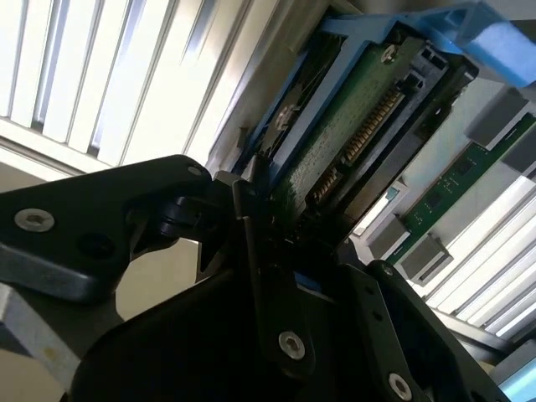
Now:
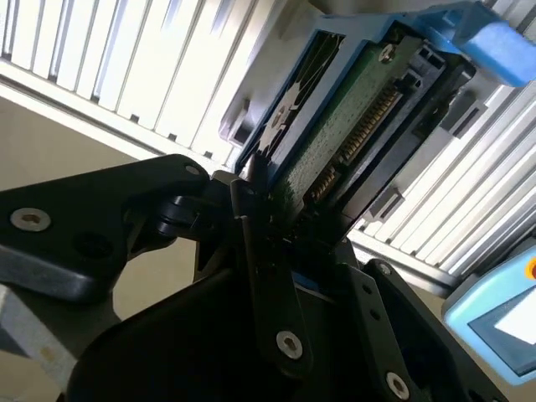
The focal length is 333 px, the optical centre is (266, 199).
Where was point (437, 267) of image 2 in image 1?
[482, 329]
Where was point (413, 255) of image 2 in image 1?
[453, 316]
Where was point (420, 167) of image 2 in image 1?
[471, 217]
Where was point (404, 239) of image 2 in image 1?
[442, 299]
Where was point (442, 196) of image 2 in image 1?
[495, 249]
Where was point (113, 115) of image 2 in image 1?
[66, 153]
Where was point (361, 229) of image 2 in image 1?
hidden
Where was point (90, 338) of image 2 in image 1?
on the gripper
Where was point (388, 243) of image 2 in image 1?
hidden
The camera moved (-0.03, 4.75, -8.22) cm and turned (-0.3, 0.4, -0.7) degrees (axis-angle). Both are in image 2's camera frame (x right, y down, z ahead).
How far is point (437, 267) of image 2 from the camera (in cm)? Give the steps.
Match in image 1: (482, 329)
Lens distortion: small
With the camera's turn undone = (482, 329) rotated by (0.3, -0.4, 0.7) degrees = (477, 329)
Parallax in y = 329 - 267 = 62 px
Pixels from centre = 329 - 199 = 130 px
Depth = (focal length * move down - pixels from centre * move ahead) / parallax = (333 * 4.75 - 130 * (-8.22)) / 62 = (1581.75 - (-1068.6)) / 62 = 2650.35 / 62 = 42.7 cm
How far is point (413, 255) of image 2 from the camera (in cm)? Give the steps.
Match in image 1: (453, 316)
Lens distortion: small
With the camera's turn undone = (453, 316) rotated by (0.3, -0.4, 0.7) degrees = (448, 316)
Parallax in y = 316 - 255 = 61 px
Pixels from centre = 316 - 199 = 117 px
Depth = (focal length * move down - pixels from centre * move ahead) / parallax = (333 * 4.75 - 117 * (-8.22)) / 61 = (1581.75 - (-961.74)) / 61 = 2543.49 / 61 = 41.7 cm
